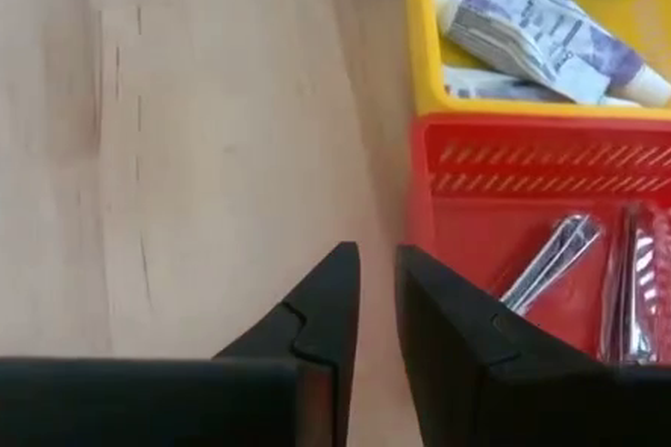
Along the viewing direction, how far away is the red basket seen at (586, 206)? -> 8.8 in, roughly.
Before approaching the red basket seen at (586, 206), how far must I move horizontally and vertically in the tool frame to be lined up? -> The gripper should go 4.0 in right and 1.4 in down.
